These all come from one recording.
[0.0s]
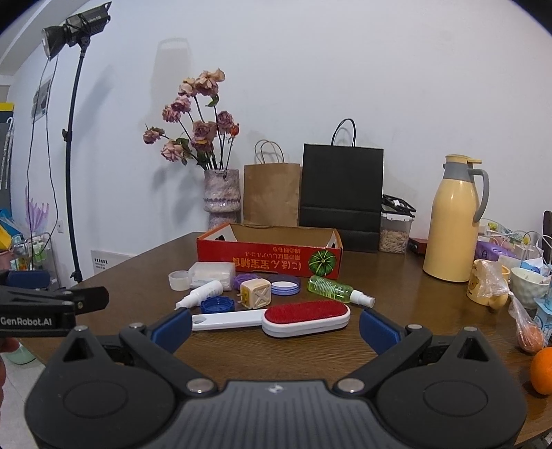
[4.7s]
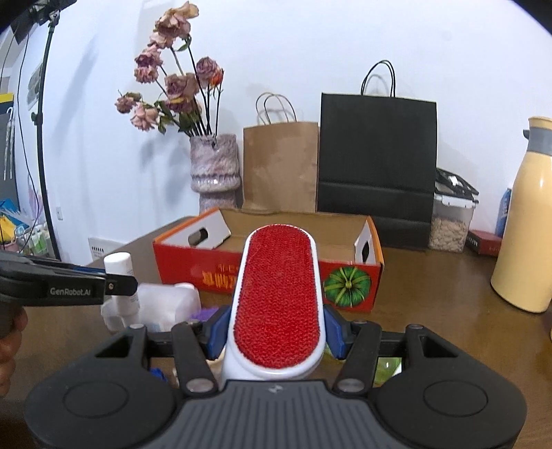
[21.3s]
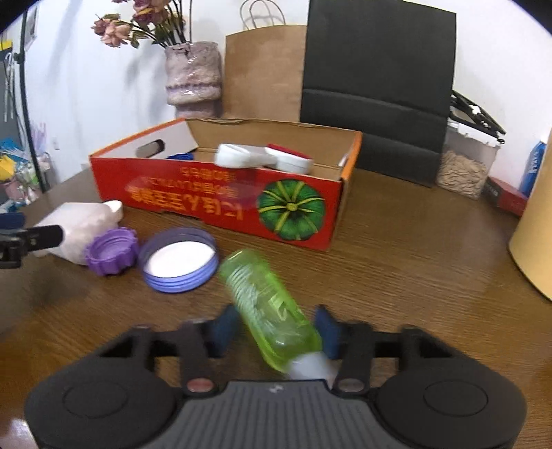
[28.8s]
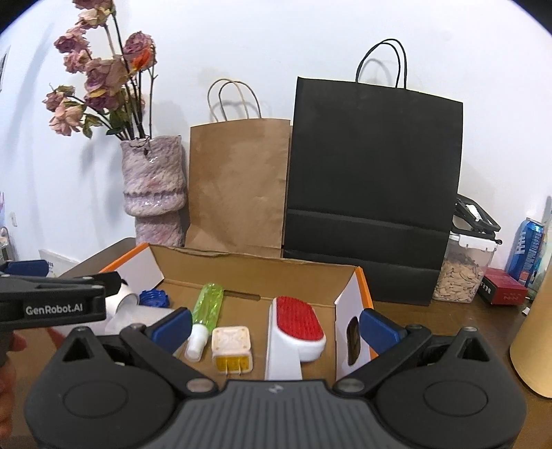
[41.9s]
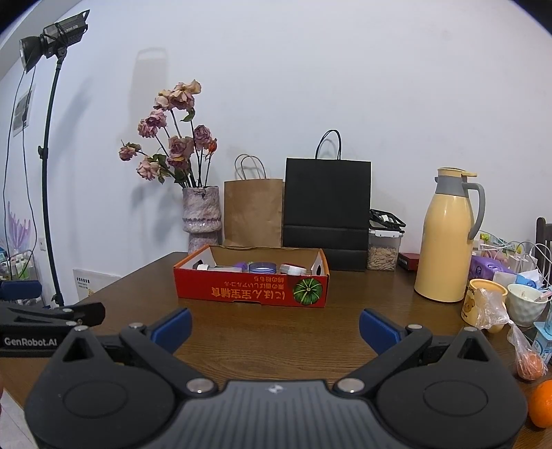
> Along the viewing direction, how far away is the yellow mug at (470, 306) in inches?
~15.5 inches
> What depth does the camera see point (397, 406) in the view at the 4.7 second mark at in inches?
~1.8 inches
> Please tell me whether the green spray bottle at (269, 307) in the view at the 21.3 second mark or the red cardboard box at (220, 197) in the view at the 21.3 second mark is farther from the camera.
The red cardboard box
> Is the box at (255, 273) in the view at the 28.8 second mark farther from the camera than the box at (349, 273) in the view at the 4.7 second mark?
Yes
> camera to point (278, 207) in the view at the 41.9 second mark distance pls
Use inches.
~31.1 inches
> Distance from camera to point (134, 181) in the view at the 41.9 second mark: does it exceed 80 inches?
No
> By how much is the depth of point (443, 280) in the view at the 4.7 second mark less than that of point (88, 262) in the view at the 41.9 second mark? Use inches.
27.4 inches
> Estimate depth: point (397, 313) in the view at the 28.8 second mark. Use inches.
~13.6 inches
